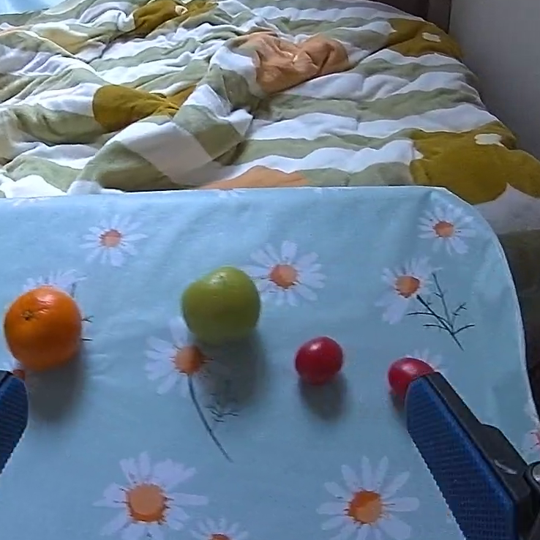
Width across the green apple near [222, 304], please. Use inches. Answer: approximately 2.0 in
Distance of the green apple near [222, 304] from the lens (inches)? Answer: approximately 11.1 in
